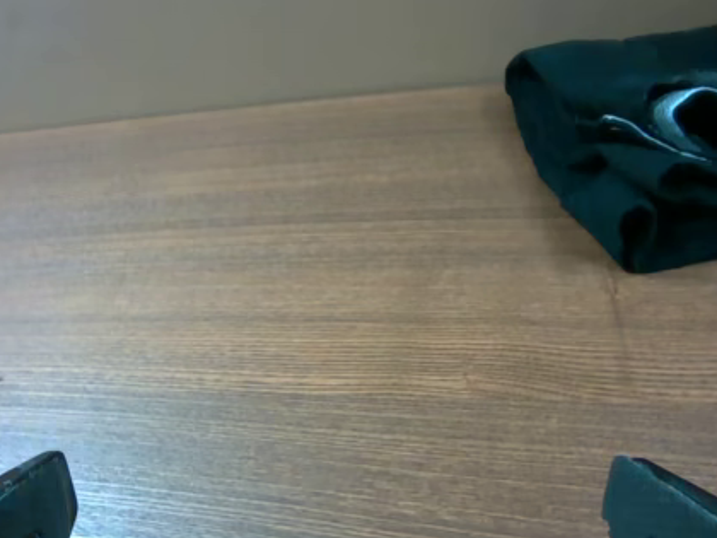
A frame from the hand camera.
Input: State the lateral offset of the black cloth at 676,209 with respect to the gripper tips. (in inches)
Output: right: 6.6 in
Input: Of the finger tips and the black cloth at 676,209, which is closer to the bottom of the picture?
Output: the finger tips
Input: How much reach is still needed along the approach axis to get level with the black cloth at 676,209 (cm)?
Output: approx. 20.4 cm
